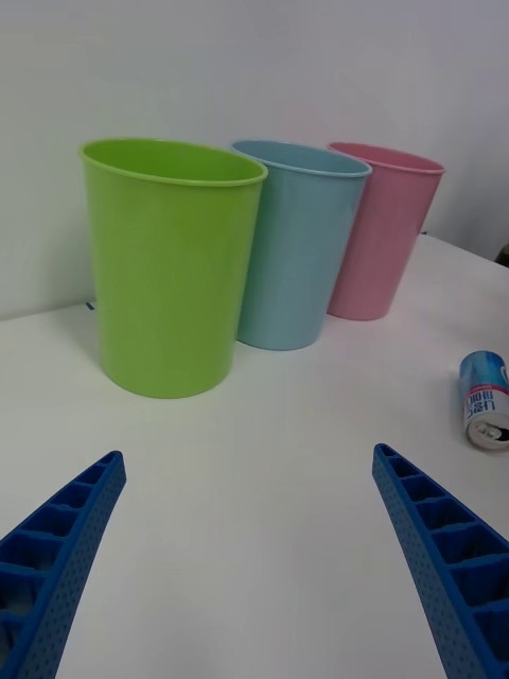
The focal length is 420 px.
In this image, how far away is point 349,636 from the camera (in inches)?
11.11

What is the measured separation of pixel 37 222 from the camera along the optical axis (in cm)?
44.4

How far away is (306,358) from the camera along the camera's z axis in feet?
1.743

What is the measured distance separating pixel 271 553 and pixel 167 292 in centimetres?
22.4

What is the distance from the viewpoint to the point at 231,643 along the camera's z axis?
26.1cm

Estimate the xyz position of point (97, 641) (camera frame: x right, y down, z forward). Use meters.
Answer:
(-0.092, 0.176, 0.243)

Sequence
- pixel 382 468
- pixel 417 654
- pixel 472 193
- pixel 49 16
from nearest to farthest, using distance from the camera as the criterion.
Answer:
1. pixel 382 468
2. pixel 417 654
3. pixel 49 16
4. pixel 472 193

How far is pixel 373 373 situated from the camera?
1.739ft

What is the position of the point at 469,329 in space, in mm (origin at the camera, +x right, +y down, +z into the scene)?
(352, -20, 675)

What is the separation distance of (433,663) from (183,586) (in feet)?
0.589

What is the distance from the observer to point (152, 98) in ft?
1.495

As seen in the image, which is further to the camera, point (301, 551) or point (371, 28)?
point (371, 28)

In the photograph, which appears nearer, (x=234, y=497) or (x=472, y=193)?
(x=234, y=497)

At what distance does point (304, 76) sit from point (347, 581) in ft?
2.011

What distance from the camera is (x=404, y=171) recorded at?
1.684 ft

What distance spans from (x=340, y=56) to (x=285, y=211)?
346 millimetres

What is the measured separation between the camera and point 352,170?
0.494 metres

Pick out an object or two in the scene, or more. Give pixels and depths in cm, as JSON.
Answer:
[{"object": "can", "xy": [485, 400], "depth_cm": 44.1}]
